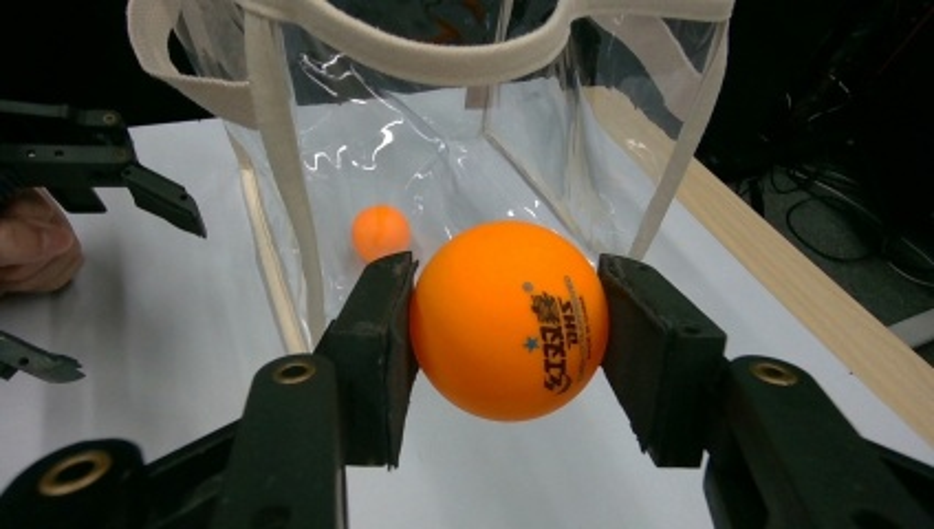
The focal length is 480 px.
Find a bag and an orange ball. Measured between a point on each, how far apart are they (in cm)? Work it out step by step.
Bag: pixel (468, 111), depth ≈ 43.7 cm
Orange ball: pixel (379, 236), depth ≈ 31.3 cm
Difference in the image plane ≈ 13.5 cm
Depth difference = 43.7 - 31.3 = 12.4 cm
Distance = sqrt(difference in the image plane^2 + depth difference^2) = sqrt(13.5^2 + 12.4^2) = 18.3 cm
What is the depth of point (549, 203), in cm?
40.4
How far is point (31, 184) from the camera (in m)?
0.217
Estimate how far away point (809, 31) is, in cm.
118.1
